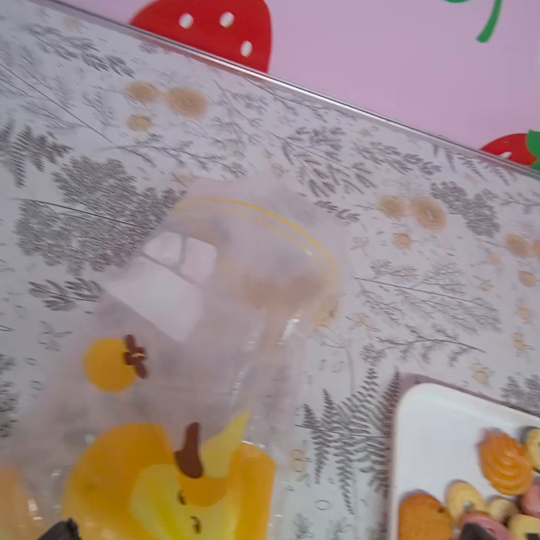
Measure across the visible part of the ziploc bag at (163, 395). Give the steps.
Actual size ≈ 15.0 cm
Endpoints: (60, 367), (290, 429)
Size in pixels = √((290 − 60)² + (429 − 367)²) = 238 px
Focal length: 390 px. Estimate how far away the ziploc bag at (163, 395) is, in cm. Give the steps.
Distance = focal length × actual size / size in pixels = 390 × 15.0 / 238 = 24.6 cm
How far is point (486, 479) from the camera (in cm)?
27.1
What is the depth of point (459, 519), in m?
0.25
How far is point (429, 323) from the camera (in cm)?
32.2
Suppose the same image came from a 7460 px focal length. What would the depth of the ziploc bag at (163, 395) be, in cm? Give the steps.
Distance = focal length × actual size / size in pixels = 7460 × 15.0 / 238 = 470.2 cm
